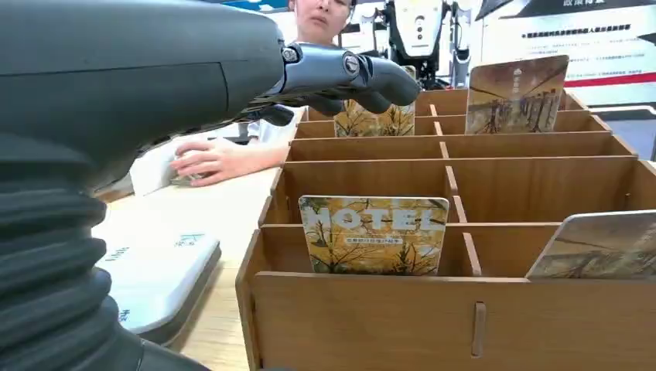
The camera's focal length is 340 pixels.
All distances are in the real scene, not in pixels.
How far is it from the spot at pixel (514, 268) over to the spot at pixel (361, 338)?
8 cm
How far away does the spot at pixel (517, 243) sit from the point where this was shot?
15 cm
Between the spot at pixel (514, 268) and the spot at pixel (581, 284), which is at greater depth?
the spot at pixel (514, 268)
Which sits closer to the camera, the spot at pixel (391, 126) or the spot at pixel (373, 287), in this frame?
the spot at pixel (373, 287)
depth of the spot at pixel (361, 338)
15 cm
